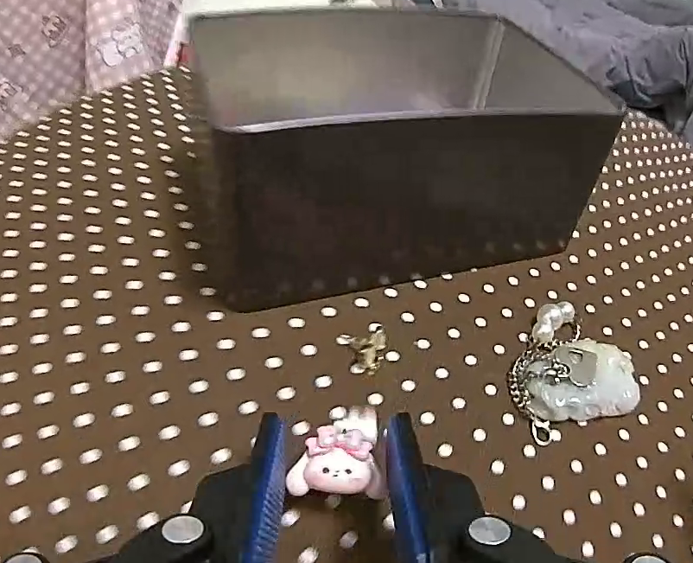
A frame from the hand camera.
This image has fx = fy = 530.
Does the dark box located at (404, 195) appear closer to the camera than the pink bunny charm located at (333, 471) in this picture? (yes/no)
No
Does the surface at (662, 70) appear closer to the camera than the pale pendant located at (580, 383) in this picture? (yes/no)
No
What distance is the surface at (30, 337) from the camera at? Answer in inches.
6.0 in
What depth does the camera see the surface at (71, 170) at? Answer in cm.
21.4 cm
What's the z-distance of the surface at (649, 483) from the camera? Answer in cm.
14.0 cm
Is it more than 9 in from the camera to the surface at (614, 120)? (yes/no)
No
